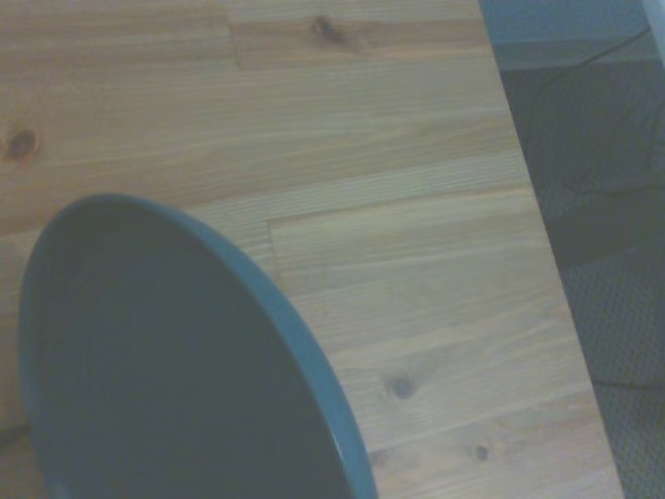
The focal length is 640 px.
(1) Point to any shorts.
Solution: I can't spot any shorts.
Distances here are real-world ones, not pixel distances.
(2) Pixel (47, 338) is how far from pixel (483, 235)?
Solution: About 259 mm
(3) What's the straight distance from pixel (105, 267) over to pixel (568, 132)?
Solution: About 1173 mm
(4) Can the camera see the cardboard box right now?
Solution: No
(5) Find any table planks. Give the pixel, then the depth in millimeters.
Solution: (395, 208), 395 mm
